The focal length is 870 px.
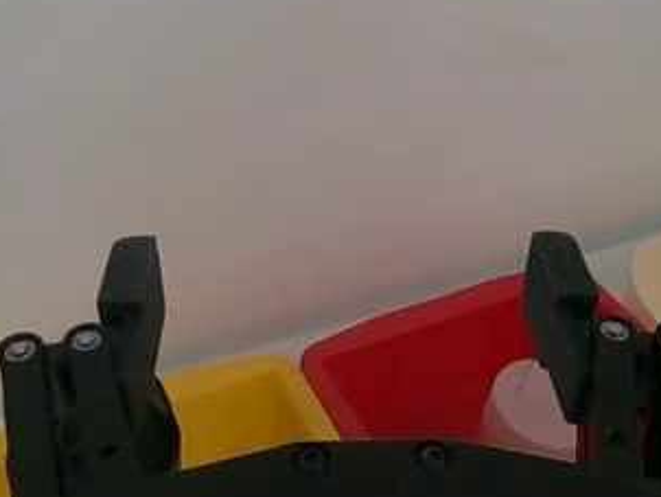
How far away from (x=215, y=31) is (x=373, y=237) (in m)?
0.17

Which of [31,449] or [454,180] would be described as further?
[454,180]

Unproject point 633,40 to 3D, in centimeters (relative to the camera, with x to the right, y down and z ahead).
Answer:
(18.2, -12.5, 50.5)

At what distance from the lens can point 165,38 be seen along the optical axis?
0.37 meters

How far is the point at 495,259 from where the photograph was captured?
22.52 inches

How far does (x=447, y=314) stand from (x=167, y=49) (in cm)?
19.5

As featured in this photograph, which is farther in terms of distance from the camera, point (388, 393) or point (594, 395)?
point (388, 393)

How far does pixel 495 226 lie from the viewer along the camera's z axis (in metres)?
0.55

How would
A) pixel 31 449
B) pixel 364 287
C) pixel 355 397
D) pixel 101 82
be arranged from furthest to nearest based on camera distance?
1. pixel 364 287
2. pixel 355 397
3. pixel 101 82
4. pixel 31 449

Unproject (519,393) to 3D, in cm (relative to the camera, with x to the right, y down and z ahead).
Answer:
(8.4, 6.3, 38.7)

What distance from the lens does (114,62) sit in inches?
14.32

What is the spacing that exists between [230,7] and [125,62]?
5.1 cm

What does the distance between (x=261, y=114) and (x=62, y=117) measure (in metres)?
0.09

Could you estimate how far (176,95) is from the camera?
1.267ft

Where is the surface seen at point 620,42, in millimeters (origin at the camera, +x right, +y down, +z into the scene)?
(173, -123, 502)

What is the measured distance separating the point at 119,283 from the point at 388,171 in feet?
1.06

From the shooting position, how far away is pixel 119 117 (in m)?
0.38

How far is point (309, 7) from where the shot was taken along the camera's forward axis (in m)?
0.39

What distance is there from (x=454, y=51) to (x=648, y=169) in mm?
222

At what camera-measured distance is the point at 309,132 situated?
17.04 inches

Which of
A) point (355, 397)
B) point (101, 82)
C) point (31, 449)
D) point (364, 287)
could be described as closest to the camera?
point (31, 449)

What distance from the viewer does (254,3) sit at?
14.80 inches
